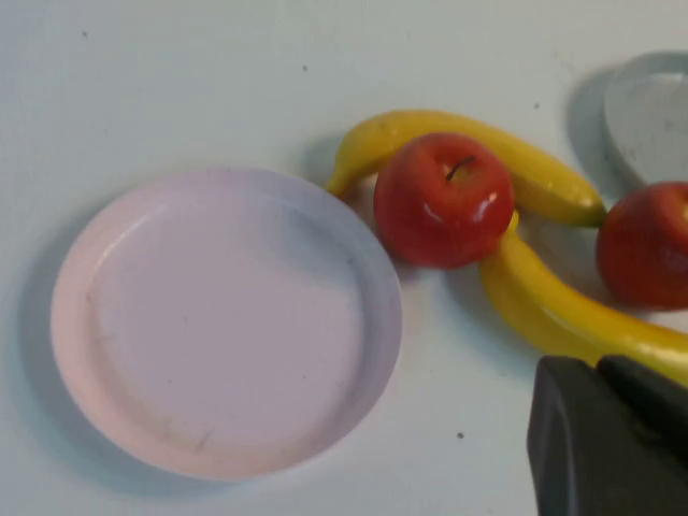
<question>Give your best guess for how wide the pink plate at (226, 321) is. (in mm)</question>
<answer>184</answer>
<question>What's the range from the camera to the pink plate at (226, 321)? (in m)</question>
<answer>0.355</answer>
